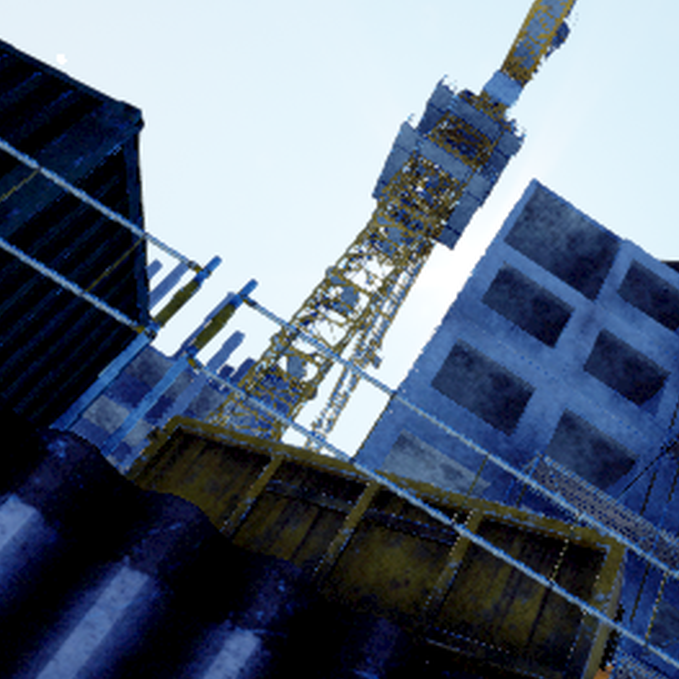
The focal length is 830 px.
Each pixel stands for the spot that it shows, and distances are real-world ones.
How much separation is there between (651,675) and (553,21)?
42.3 metres

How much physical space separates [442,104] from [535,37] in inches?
341

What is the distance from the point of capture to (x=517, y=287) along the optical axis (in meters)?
29.0

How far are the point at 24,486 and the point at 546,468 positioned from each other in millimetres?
20131

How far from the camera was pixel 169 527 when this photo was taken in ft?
11.4

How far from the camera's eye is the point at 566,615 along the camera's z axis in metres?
4.80

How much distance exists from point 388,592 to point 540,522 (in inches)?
43.6

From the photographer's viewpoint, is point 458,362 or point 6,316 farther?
point 458,362

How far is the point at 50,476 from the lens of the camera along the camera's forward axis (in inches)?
137

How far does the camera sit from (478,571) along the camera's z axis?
5.17 meters

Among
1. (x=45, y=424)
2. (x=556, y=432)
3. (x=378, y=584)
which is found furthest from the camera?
(x=556, y=432)

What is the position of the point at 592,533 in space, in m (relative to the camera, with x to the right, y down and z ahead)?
(1.66, 1.27, 5.12)

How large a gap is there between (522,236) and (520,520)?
28356 mm

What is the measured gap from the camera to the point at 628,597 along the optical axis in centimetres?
2186

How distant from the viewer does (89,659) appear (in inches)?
123

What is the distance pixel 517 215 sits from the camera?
2954 centimetres

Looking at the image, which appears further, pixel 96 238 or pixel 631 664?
pixel 631 664

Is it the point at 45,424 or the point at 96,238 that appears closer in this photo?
the point at 96,238

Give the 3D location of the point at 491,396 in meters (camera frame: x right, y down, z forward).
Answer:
(5.19, 1.95, 27.23)

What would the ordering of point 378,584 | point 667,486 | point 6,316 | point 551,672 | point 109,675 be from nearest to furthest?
point 109,675 → point 551,672 → point 378,584 → point 6,316 → point 667,486

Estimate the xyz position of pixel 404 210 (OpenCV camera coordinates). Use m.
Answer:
(3.73, -6.68, 45.26)

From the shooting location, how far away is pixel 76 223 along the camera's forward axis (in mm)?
6200

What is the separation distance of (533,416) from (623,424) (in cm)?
332
